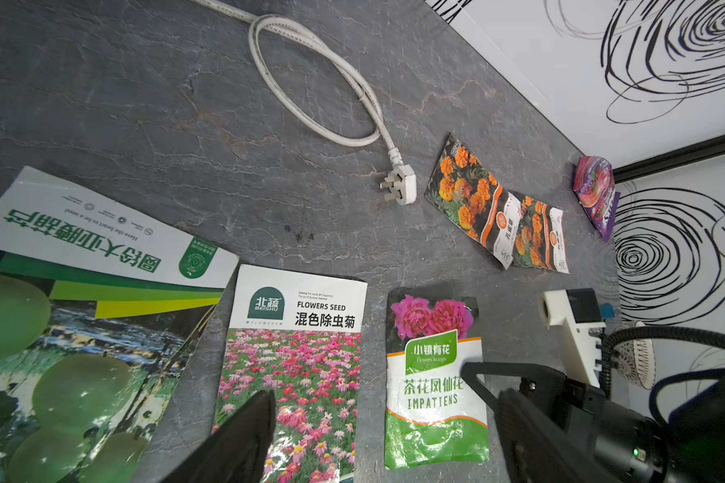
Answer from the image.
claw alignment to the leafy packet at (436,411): 5.1 cm right, 16.8 cm down
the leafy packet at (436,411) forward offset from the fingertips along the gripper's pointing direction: 10.4 cm
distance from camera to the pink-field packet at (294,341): 21.5 cm
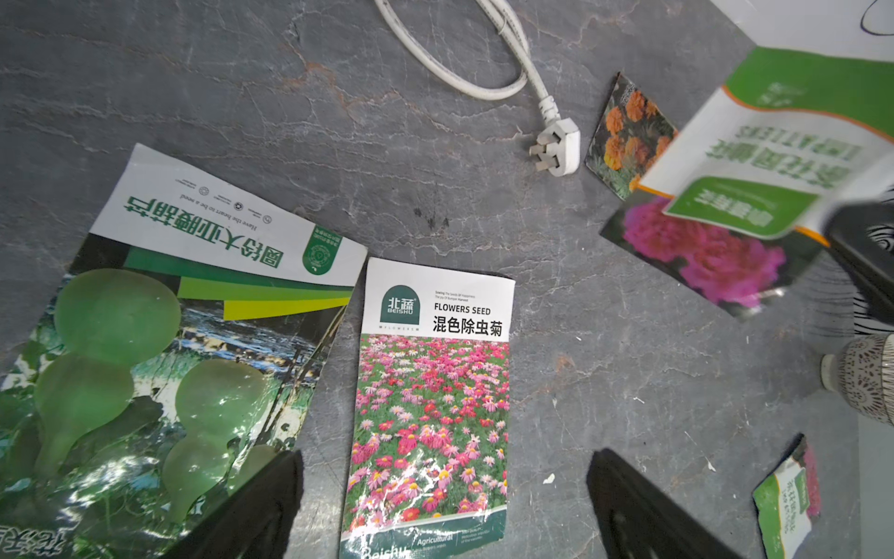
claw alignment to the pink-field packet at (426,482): 1.1 cm left, 10.6 cm down
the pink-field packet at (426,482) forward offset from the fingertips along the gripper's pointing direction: 6.1 cm
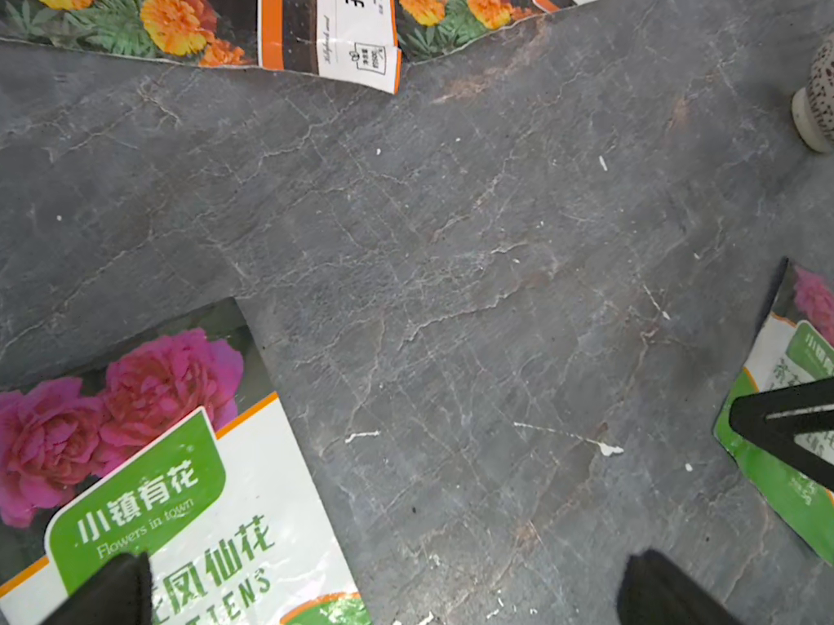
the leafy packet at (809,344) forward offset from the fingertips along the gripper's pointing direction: 23.5 cm
